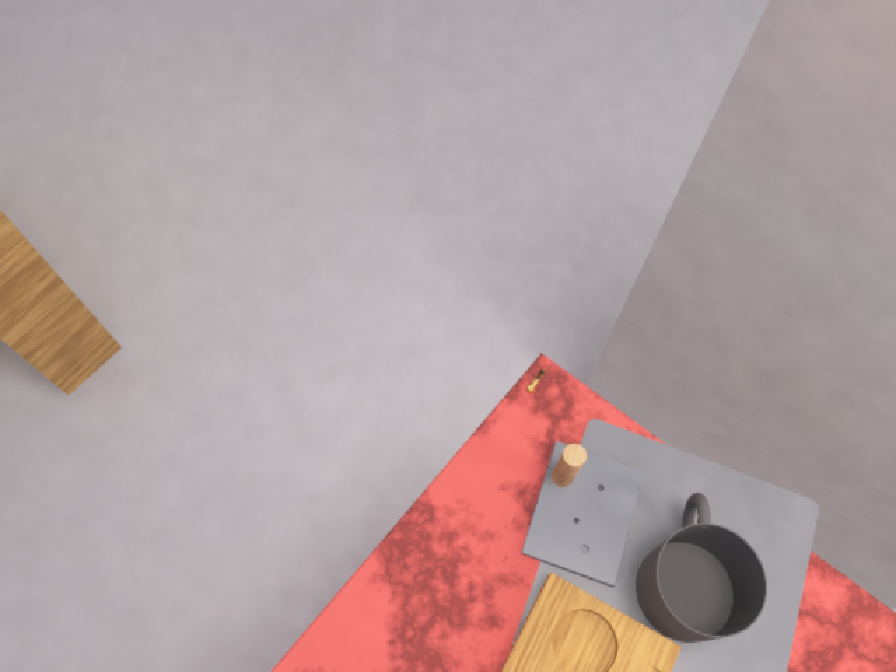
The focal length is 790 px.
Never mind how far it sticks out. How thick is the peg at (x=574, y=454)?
1.9 cm

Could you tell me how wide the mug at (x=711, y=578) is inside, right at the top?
8.3 cm

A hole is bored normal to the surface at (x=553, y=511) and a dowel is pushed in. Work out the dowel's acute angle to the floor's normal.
0 degrees

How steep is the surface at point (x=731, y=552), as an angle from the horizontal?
89 degrees

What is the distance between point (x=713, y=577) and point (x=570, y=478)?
15.0 cm

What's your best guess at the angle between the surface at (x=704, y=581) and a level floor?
0 degrees

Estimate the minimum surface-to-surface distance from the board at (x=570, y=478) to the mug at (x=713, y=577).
1.7 cm

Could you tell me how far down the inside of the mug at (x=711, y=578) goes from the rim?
7.1 cm

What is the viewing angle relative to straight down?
25 degrees

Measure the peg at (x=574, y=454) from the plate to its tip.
7.0 cm

